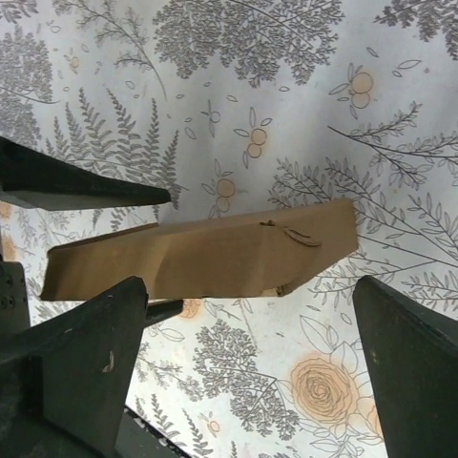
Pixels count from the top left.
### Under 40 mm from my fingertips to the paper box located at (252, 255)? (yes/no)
yes

